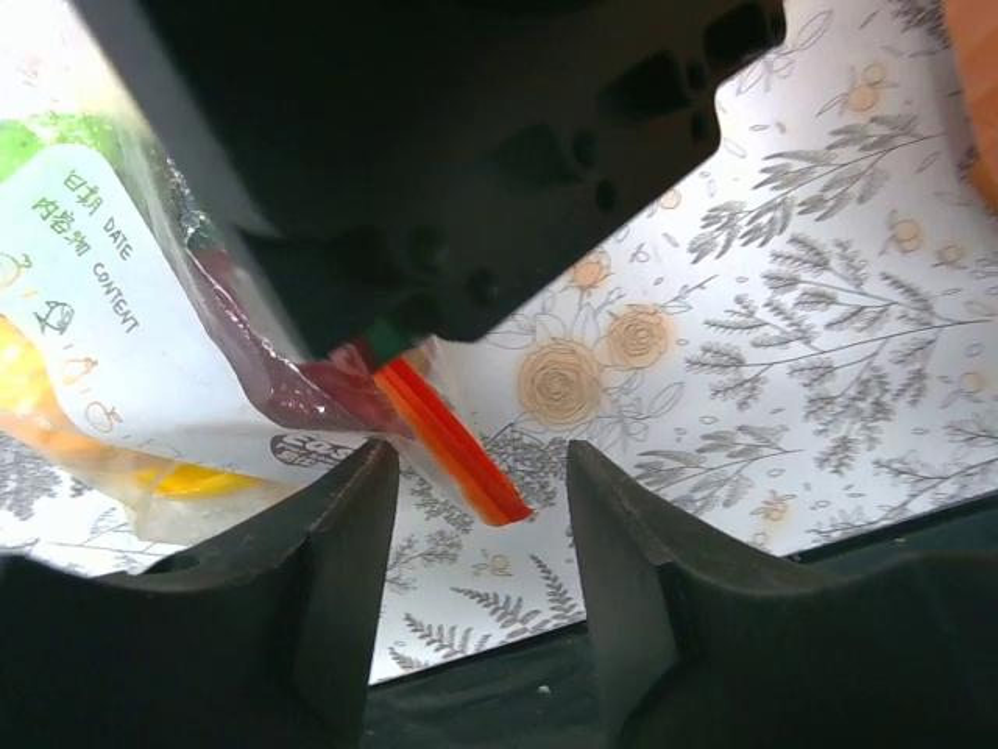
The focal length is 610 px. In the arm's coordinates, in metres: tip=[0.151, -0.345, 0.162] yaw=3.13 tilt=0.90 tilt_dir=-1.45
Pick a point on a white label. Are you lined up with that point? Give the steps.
White label: pixel (91, 289)
Spot straight below the gripper: (481, 454)
Offset right in the image: about -0.101 m
Offset up in the image: about 0.041 m
Image right, in the arm's axes = (cos(yaw), sin(yaw)) = (cos(3.13), sin(3.13)) = (-1.000, 0.012)
Image up, in the arm's axes = (-sin(yaw), cos(yaw)) = (-0.012, -1.000)
Move = offset right * image right + offset up * image up = -0.101 * (-1.000, 0.012) + 0.041 * (-0.012, -1.000) = (0.101, -0.042) m
Goal = tip + move = (0.151, -0.345) + (0.101, -0.042) = (0.252, -0.387) m
Length of the move = sqrt(0.101^2 + (-0.042)^2) = 0.109 m
Lined up (within 0.02 m)? 0.109 >= 0.02, so no
